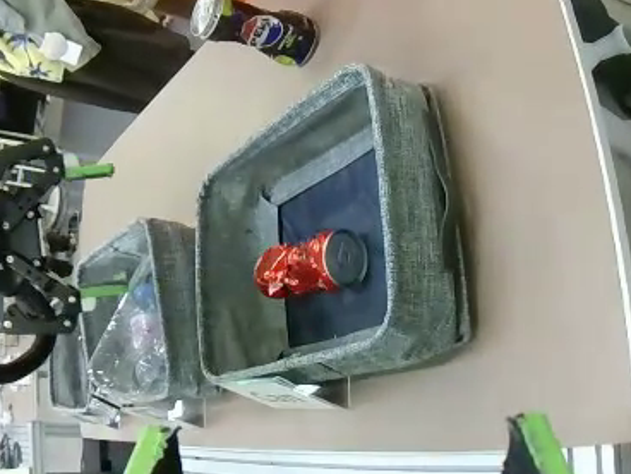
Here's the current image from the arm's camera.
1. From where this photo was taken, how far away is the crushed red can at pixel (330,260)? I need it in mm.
526
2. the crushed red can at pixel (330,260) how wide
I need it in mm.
48
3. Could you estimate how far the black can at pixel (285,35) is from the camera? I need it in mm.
641
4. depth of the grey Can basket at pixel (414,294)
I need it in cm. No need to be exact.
42
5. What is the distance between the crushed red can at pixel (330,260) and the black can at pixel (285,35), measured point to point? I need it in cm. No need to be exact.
27
